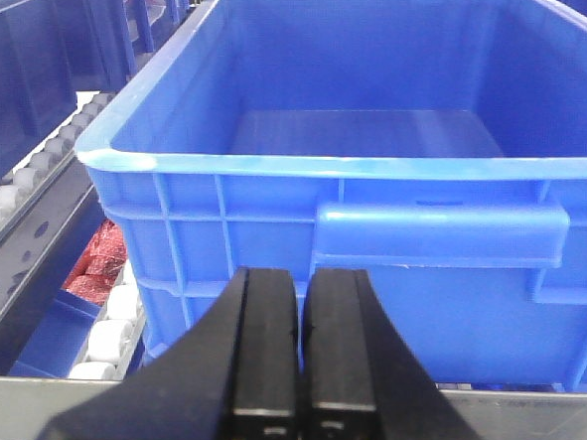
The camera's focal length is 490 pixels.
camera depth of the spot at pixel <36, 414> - 30.8 cm
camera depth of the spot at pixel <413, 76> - 59.7 cm
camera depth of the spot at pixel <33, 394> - 30.3 cm
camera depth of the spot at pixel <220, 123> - 49.0 cm
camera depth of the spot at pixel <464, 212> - 21.0 cm
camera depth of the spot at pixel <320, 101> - 62.6 cm
